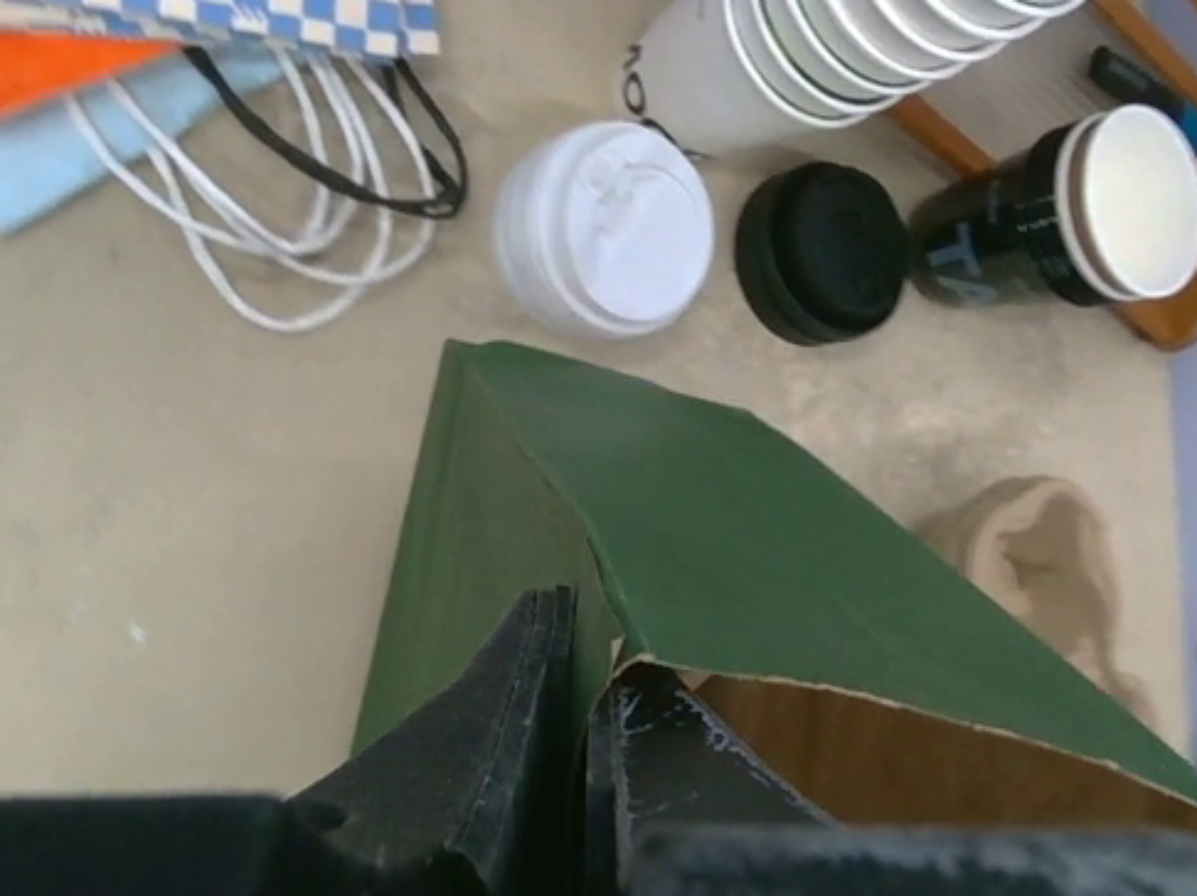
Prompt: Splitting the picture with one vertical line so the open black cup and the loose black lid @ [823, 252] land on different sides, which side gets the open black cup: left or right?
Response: Right.

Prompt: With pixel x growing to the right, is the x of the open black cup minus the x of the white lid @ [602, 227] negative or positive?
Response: Positive.

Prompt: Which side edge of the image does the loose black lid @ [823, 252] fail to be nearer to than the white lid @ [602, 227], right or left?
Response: Left.

